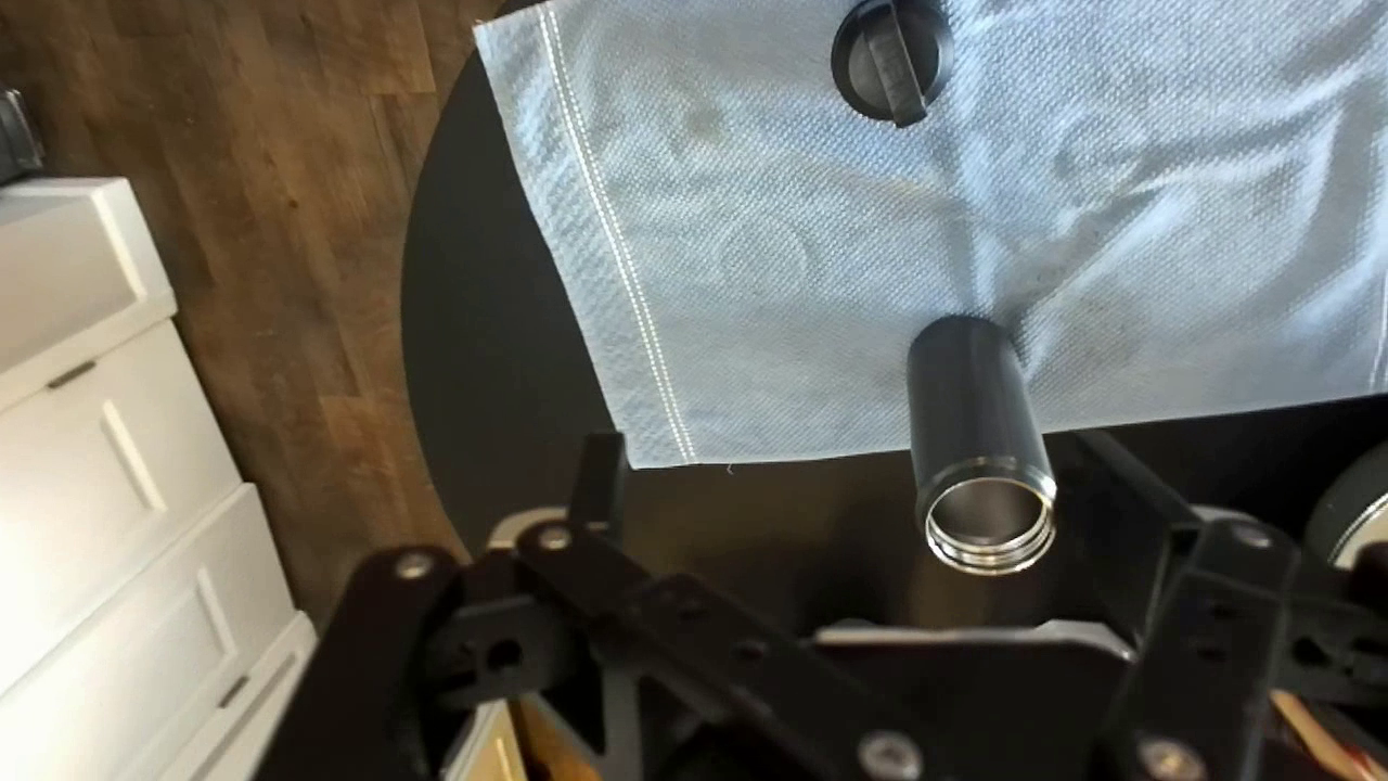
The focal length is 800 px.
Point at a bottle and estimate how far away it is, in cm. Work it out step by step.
Location: (964, 395)
Edges: (911, 451), (1042, 439)
Size in the image = sqrt((1042 - 911)**2 + (451 - 439)**2) = 132 px
True size ~ 8.1 cm
Distance = focal length * true size / size in the image = 800 * 8.1 / 132 = 49.1 cm
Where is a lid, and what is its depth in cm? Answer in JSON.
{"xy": [907, 65], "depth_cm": 47.1}
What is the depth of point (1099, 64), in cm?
52.3
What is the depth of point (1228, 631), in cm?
8.8
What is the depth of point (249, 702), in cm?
203.5
